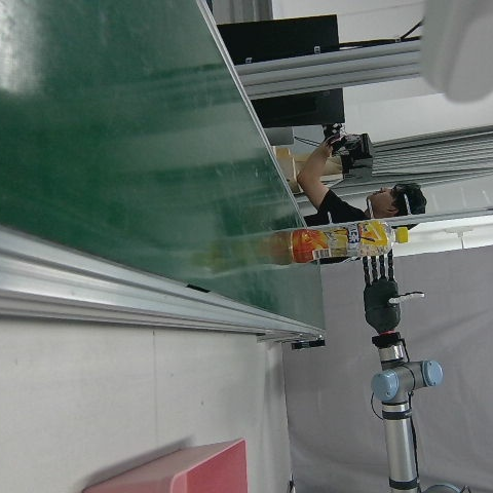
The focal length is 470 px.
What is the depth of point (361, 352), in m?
1.80
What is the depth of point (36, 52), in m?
0.17
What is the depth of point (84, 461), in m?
0.51
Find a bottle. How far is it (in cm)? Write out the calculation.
Location: (318, 247)
Opposite edges: (346, 224), (349, 256)
Apparent span = √((349 - 346)² + (256 - 224)²) = 32 px
True span ≈ 6.0 cm
Depth = focal length × true span / apparent span = 470 × 6.0 / 32 = 88.1 cm
